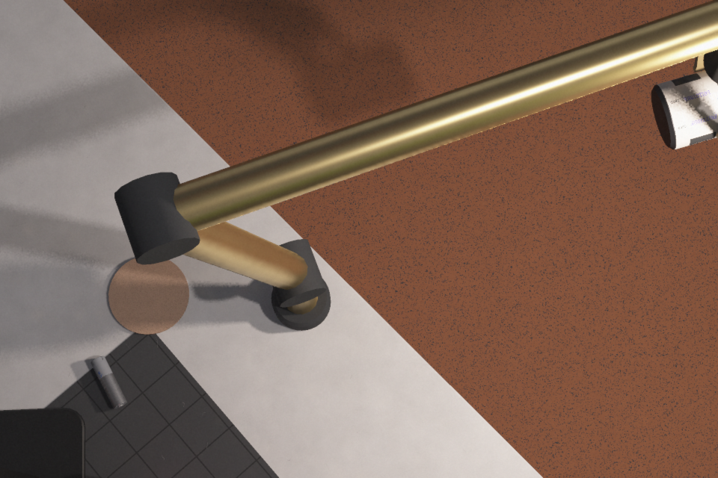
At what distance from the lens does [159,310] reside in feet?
5.512

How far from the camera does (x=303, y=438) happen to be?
1.648 meters

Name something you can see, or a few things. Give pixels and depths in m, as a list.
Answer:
- battery (108,382): 1.646 m

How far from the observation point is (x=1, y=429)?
1642 mm

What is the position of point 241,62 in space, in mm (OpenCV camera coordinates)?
(-234, -354, 2694)

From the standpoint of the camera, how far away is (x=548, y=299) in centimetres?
257.9

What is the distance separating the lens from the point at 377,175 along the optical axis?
2638 millimetres

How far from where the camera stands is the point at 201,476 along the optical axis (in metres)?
1.637

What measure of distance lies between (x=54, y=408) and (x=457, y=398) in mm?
494

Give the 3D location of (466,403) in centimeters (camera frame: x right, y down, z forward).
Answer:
(13.2, 20.3, 165.6)

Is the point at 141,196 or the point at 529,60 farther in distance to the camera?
the point at 529,60

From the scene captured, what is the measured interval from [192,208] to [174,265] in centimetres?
59.8

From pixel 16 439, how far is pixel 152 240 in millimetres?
650

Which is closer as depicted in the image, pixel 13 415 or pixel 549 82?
pixel 549 82

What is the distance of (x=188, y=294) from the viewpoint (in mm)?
1685

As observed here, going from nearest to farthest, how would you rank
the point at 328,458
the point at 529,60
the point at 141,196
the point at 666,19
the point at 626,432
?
the point at 141,196, the point at 666,19, the point at 328,458, the point at 626,432, the point at 529,60

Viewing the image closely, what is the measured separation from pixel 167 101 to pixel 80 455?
3.851 ft

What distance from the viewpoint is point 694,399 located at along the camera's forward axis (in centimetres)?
253.3
